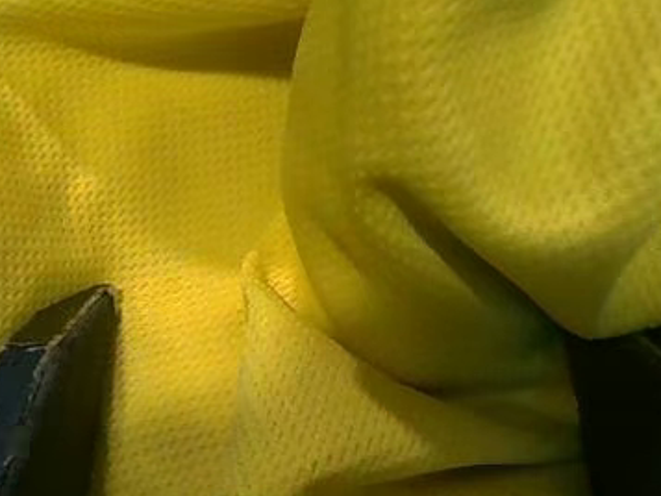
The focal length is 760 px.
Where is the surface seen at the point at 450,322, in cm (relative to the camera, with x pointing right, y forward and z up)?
(1.3, 8.7, -0.8)

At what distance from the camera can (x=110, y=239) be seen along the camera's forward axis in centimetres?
10.2

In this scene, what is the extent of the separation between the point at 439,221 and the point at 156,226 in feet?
0.15

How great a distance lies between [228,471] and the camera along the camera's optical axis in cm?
8.2

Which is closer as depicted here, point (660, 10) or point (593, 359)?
point (660, 10)

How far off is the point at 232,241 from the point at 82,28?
36 millimetres

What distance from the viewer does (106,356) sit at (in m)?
0.10

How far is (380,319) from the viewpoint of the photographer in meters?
0.09

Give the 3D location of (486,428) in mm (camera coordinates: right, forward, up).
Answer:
(18, 95, -22)

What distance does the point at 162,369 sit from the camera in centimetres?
9.6

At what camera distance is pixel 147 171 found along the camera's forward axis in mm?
104

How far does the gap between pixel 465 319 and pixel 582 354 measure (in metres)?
0.02

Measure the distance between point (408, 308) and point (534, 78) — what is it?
2.9 cm

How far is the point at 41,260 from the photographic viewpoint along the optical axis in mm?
96

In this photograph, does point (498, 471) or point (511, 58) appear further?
point (498, 471)

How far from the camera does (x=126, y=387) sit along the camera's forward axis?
95mm

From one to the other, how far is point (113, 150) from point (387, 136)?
50mm

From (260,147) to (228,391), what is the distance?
0.112ft

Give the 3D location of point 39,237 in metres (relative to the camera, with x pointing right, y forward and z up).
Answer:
(-0.038, 0.096, 0.001)

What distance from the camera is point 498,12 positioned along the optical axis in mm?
65
